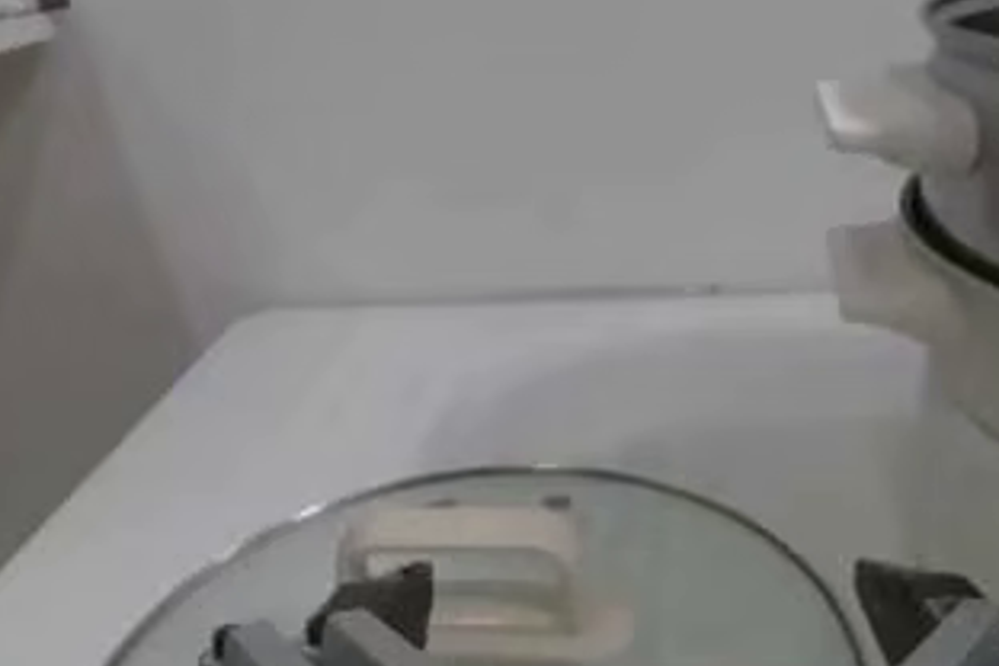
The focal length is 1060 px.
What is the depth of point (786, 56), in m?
0.658
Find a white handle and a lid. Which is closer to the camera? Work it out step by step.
White handle: pixel (891, 116), depth ≈ 33.8 cm
Lid: pixel (670, 616), depth ≈ 41.4 cm
Depths: 33.8 < 41.4
Closer: white handle
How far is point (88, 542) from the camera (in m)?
0.491
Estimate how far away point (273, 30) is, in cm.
66.7
